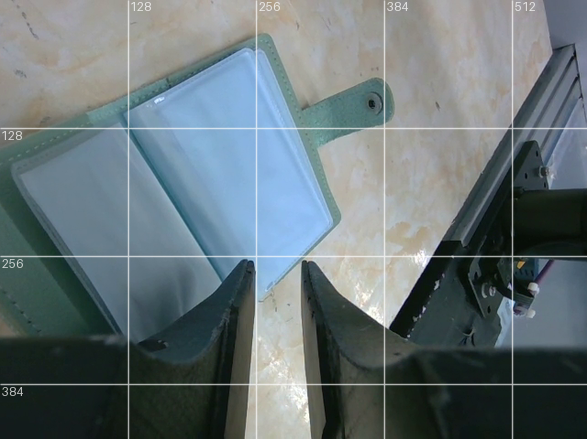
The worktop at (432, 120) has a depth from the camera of 29.6cm.
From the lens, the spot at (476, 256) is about 32.6cm away.
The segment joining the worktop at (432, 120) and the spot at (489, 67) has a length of 11.9cm.
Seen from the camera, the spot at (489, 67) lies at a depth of 36.4cm.
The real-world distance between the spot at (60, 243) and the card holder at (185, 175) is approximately 5.1cm.
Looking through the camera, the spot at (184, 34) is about 16.0cm away.
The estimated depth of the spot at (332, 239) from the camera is 22.4cm.
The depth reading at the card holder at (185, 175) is 15.1cm.
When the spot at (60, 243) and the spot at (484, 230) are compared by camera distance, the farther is the spot at (484, 230).
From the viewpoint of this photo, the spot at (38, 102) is 12.5cm away.
